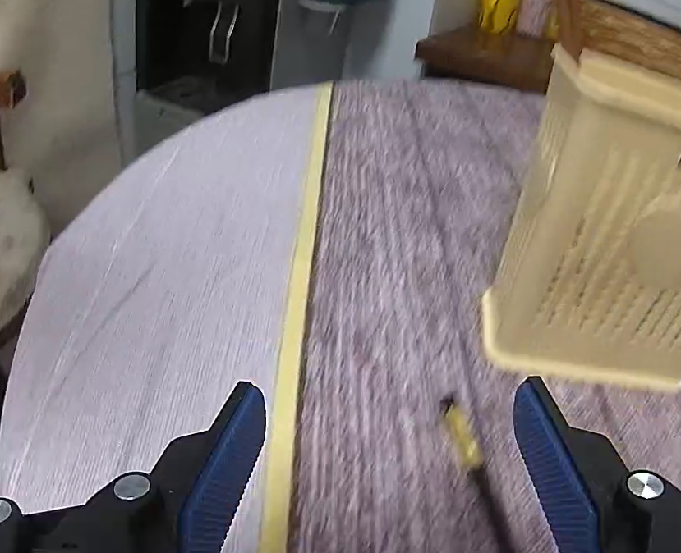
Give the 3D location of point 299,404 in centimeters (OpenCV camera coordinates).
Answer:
(-2.0, 5.9, 22.9)

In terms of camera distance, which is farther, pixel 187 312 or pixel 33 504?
pixel 187 312

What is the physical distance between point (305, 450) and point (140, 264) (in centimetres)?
15.5

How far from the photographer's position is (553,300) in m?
0.224

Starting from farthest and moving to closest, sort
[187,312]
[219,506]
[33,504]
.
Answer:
[187,312] > [33,504] > [219,506]

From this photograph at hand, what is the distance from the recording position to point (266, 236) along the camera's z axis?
32.1 cm

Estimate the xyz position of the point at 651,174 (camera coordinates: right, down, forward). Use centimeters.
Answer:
(12.2, -4.0, 16.9)

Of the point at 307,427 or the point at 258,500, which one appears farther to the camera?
the point at 307,427

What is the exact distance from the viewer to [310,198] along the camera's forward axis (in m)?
0.360

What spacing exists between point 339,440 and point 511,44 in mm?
911

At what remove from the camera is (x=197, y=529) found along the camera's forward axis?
7.5cm

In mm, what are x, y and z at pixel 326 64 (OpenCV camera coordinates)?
(-32, -392, 876)

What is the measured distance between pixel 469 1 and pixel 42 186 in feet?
3.038

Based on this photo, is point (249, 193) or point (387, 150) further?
point (387, 150)

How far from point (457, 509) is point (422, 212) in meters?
0.223

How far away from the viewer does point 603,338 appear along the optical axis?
0.764 ft

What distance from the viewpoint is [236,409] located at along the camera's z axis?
0.345ft

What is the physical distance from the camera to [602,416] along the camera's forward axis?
0.234m

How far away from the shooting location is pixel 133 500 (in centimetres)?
7.3

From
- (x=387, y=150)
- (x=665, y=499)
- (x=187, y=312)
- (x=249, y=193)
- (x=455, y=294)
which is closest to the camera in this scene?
(x=665, y=499)

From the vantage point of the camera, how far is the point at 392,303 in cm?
28.7

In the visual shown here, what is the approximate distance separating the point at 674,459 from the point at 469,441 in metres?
0.119

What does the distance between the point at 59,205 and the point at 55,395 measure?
78.4 cm
